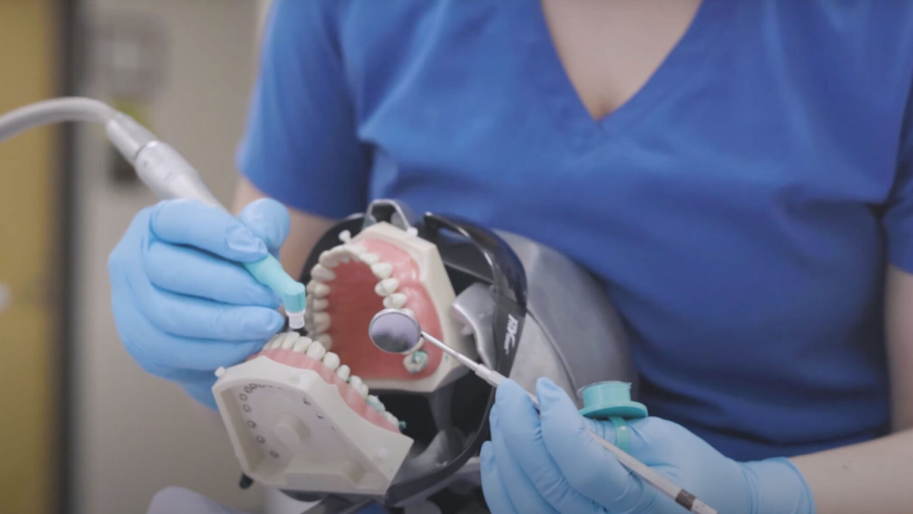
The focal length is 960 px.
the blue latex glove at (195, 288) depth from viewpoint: 42.2cm
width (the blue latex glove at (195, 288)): 8.2cm
